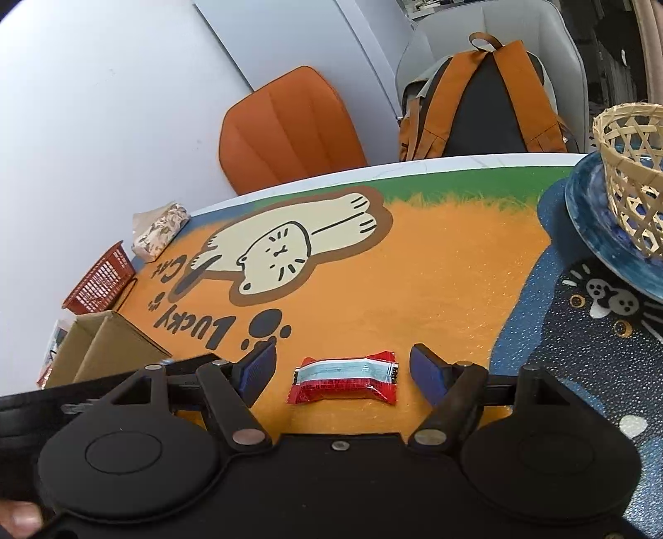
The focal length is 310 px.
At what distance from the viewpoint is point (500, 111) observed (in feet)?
1.41

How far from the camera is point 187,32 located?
0.77 metres

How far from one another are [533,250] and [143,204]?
3.165 feet

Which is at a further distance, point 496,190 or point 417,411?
point 496,190

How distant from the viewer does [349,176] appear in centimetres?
39.2

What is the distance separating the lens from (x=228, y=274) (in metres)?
0.36

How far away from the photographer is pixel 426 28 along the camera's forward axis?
557mm

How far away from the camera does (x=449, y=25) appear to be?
1.687ft

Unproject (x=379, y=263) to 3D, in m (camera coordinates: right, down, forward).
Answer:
(0.032, -0.008, 0.250)

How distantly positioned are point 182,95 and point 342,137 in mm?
579

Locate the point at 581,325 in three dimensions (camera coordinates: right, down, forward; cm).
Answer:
(13.6, 2.9, 13.3)

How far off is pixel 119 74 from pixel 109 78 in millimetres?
41

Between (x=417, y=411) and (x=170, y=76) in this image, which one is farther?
(x=170, y=76)

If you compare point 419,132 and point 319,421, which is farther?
point 419,132

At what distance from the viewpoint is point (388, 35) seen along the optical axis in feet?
2.54

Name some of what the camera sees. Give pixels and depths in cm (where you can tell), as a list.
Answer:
- red bar (344, 384): 16.7 cm
- blue plate (589, 224): 13.8 cm
- woven basket (630, 174)

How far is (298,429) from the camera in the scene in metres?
0.18

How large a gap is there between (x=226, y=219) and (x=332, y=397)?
0.42m
